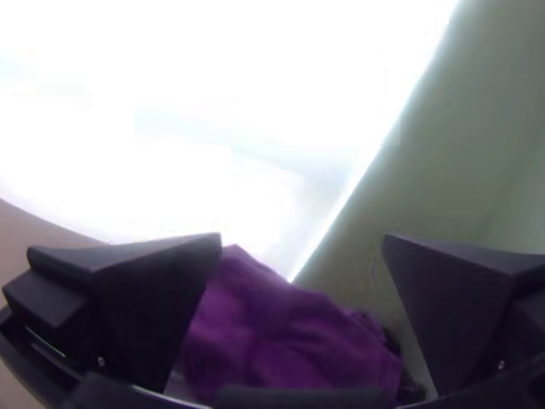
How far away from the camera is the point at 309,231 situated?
741mm

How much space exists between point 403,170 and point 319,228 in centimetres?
29.8

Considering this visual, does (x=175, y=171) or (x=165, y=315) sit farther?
(x=175, y=171)

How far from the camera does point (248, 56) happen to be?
46.8 cm

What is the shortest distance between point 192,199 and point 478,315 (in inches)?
25.15

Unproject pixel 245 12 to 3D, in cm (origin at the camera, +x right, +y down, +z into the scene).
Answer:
(-6.6, -37.7, 41.4)

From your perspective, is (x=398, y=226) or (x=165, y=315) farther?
(x=398, y=226)

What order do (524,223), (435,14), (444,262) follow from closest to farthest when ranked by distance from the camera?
(444,262) → (435,14) → (524,223)

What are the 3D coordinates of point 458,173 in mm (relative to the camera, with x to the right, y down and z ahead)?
(636, -93, 726)

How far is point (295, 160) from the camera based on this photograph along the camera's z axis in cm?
61.4

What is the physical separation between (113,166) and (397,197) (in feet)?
2.618

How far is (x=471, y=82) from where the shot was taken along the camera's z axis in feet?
1.793

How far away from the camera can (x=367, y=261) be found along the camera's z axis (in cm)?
87.1

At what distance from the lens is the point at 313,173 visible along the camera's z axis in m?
0.639

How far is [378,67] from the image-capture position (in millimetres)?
507

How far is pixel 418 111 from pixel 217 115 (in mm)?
512

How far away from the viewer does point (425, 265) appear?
68 millimetres
